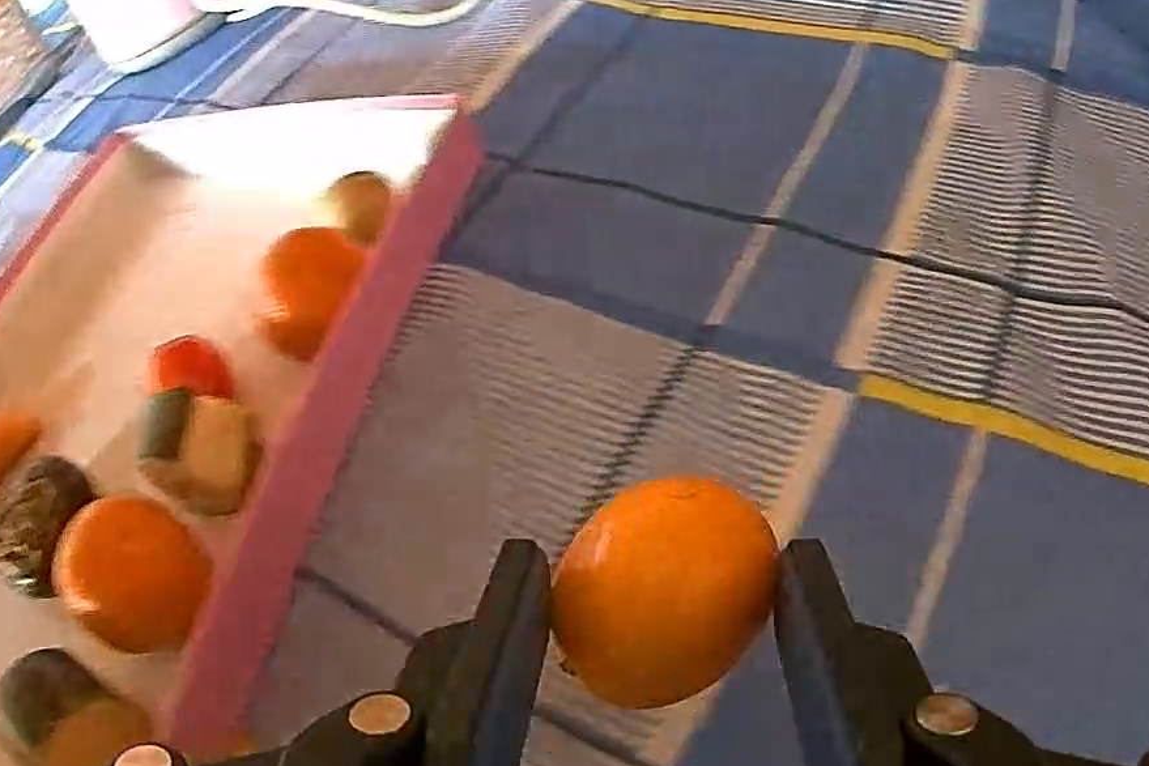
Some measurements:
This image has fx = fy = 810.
To move the view from the tomato at (187, 362) over to the orange at (666, 581), should the camera pan right or left? right
If we cropped this photo down to only its left half, would the part of the pink-rimmed shallow tray at (143, 256) still be in it? yes
If you swept your gaze across the photo from one side edge to the other, which edge, left or right, should you start from to reach the tomato at (187, 362) as late as possible? right
